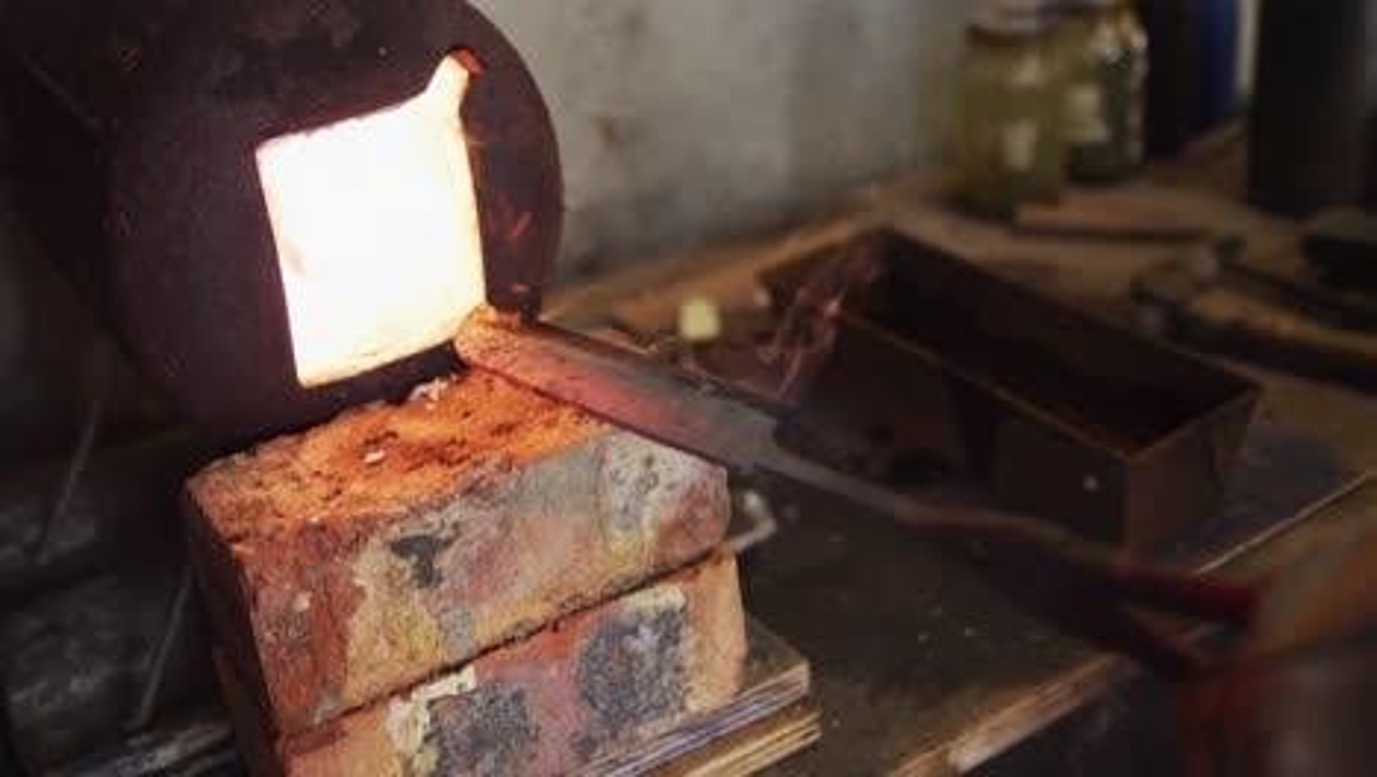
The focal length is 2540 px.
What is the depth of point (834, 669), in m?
1.197
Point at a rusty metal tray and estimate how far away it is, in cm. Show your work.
Location: (1010, 395)
Edges: (763, 278), (1228, 472)
Span in the image = sqrt((1228 - 763)^2 + (472 - 278)^2) = 504 px
Actual span: about 26.7 cm
Depth = focal length * actual span / span in the image = 2540 * 26.7 / 504 = 134.6 cm
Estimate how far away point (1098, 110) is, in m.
1.664
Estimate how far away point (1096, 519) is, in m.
1.236
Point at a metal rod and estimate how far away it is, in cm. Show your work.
Location: (763, 457)
Edges: (463, 328), (1240, 622)
Span in the image = sqrt((1240 - 463)^2 + (622 - 328)^2) = 831 px
Actual span: about 33.7 cm
Depth = focal length * actual span / span in the image = 2540 * 33.7 / 831 = 103.0 cm
